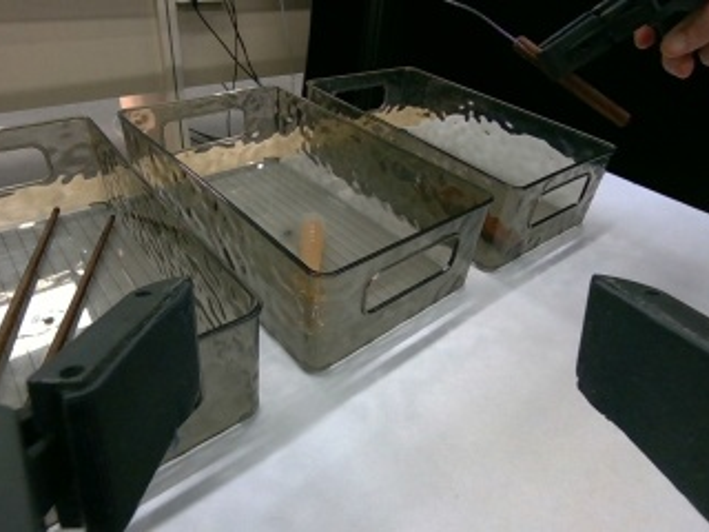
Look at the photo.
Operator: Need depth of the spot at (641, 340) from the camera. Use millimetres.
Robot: 79
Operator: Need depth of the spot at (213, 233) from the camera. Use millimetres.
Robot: 318
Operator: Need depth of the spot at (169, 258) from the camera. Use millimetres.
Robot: 309
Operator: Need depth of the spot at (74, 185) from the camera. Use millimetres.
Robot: 384
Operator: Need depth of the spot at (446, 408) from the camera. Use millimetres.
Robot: 275
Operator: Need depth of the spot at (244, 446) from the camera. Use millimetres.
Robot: 244
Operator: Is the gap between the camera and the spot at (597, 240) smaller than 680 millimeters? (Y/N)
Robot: Y
